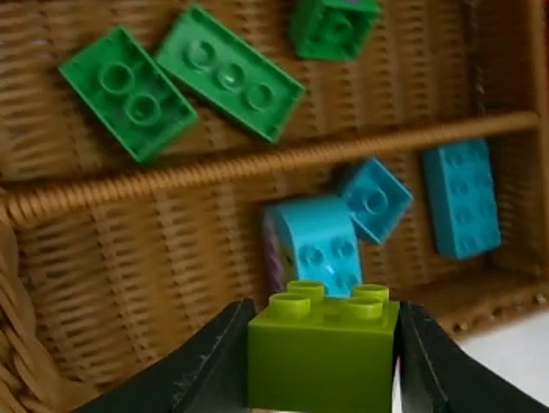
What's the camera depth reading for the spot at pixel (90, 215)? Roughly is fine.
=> It's about 11 inches away.
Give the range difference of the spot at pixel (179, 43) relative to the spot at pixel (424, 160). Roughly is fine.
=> My estimate is -2 inches.
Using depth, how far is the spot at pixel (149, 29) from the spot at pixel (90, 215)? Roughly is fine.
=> Somewhere around 3 inches.
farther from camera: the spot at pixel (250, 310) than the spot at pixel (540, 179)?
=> No
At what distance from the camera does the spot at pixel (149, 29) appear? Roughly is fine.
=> I'd estimate 11 inches.
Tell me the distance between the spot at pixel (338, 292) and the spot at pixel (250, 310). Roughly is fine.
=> Around 6 inches, point to point.
